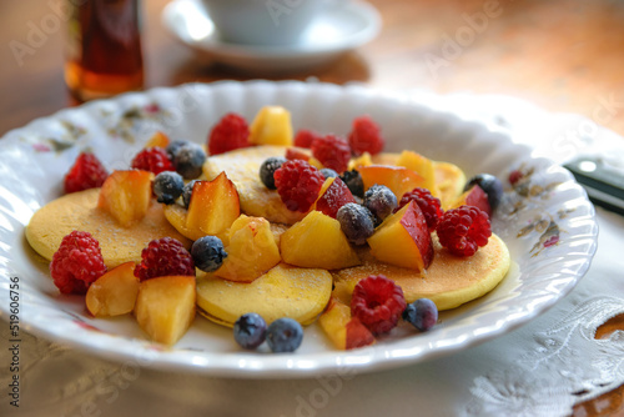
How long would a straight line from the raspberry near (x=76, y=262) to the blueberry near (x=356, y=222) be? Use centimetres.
Close to 10.1cm.
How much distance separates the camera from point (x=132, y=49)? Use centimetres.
About 52.1cm from the camera.
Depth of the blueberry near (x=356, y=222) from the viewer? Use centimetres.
That's 36.3cm.
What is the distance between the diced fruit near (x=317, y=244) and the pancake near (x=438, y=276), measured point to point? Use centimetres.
Around 4.6cm.
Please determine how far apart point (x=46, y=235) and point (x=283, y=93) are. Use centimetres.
Looks like 16.4cm.
